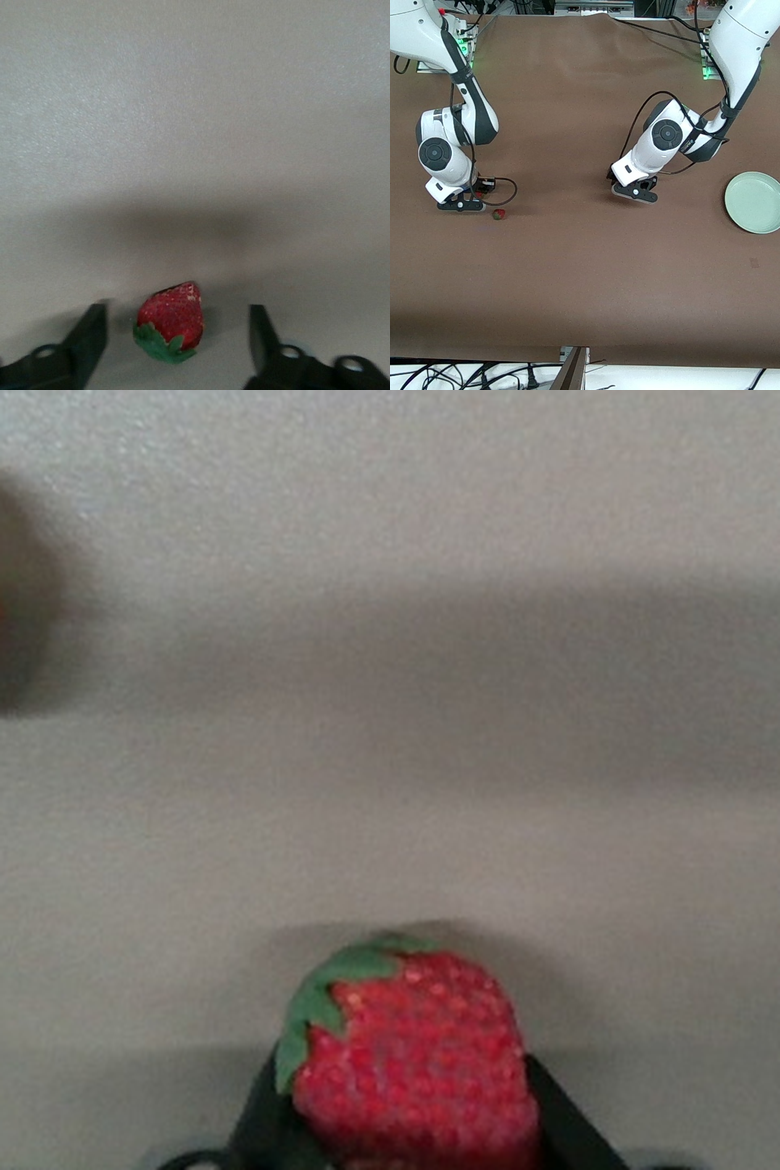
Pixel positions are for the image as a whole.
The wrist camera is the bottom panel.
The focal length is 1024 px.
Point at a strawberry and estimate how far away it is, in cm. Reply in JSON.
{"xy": [409, 1076], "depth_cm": 13.2}
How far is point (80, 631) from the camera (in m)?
0.140
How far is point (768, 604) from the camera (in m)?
0.143
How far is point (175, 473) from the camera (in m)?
0.136
